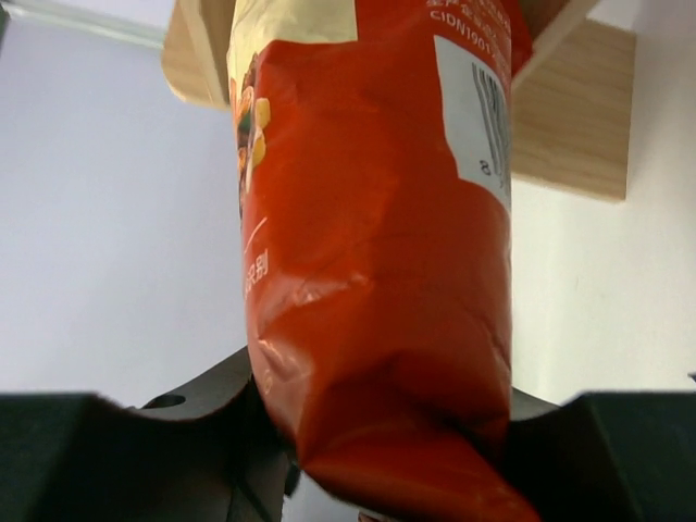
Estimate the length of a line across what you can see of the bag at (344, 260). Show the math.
Real size ≈ 5.0 cm
Edges: (244, 262), (509, 258)
Size in the image = √((509 − 244)² + (262 − 258)²) = 265 px
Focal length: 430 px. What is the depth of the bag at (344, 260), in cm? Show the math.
Depth = focal length × real size / size in the image = 430 × 5.0 / 265 = 8.1 cm
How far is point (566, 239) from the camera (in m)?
0.526
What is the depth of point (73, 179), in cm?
77.0
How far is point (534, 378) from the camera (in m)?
0.533
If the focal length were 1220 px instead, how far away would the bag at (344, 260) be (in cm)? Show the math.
Depth = focal length × real size / size in the image = 1220 × 5.0 / 265 = 23.0 cm
